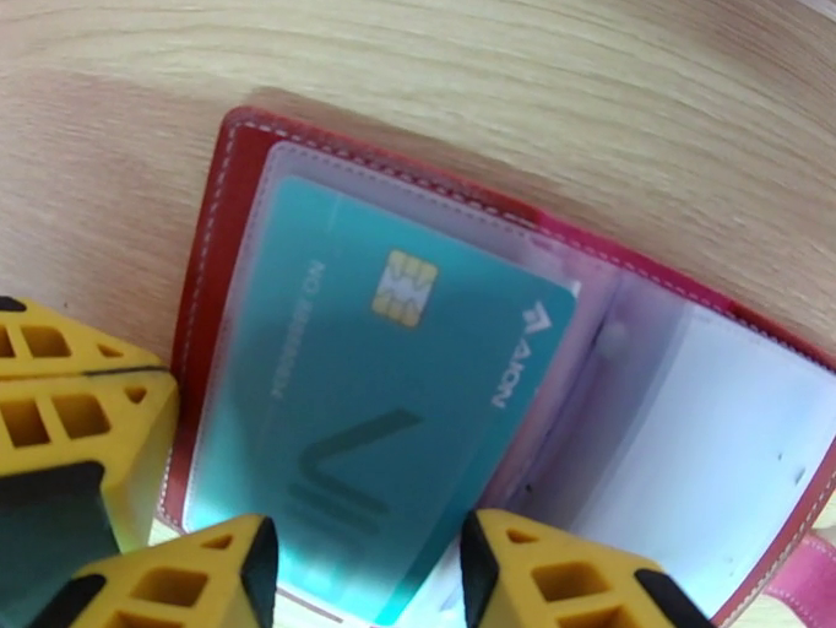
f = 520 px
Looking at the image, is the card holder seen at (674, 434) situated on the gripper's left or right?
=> The answer is right.
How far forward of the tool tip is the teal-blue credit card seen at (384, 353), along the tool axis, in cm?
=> Close to 1.4 centimeters.
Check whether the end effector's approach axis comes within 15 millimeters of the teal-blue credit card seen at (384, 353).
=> no
